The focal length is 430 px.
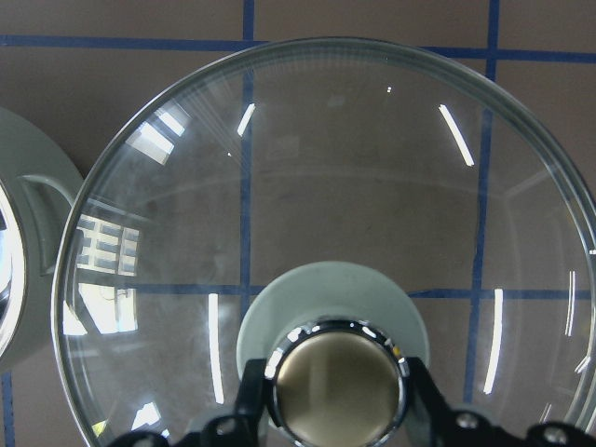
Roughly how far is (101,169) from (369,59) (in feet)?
0.409

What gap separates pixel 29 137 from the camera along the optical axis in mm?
345

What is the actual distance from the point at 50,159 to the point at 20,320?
130 mm

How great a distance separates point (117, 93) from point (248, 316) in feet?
1.115

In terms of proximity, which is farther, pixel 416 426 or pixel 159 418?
pixel 159 418

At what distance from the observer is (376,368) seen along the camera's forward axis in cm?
13.1

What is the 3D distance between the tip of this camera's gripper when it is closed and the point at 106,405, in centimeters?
11.2

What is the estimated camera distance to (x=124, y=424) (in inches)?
7.95

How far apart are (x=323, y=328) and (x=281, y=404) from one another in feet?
0.086

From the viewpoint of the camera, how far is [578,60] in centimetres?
42.2

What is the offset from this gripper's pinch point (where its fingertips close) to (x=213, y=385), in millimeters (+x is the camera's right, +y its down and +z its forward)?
(-63, 36, 92)

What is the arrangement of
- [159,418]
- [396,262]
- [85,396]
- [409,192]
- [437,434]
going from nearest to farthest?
[437,434]
[85,396]
[159,418]
[409,192]
[396,262]

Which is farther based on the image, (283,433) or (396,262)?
(396,262)

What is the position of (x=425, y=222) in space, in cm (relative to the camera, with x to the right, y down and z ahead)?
(11.9, 0.1, 42.3)

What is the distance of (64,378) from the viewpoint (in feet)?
0.615

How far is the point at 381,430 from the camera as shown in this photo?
12.9 cm

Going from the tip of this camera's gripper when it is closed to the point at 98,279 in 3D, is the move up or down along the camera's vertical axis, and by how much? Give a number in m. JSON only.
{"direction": "up", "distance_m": 0.032}

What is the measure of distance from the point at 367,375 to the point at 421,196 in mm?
294

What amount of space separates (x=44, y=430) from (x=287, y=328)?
43.6 centimetres

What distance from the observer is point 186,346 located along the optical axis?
0.244 meters

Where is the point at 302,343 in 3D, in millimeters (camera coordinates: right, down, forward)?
(0, 38, 133)

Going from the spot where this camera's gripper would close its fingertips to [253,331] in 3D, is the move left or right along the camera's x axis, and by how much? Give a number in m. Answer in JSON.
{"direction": "left", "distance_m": 0.029}

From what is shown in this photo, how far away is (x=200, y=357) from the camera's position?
9.88 inches

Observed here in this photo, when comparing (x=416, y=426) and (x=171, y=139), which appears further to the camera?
(x=171, y=139)

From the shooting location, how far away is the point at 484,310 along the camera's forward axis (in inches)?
17.05

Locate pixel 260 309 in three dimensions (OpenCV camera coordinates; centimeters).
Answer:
(-1.6, 3.2, 15.4)

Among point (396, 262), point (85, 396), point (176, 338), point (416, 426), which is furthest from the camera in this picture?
point (396, 262)
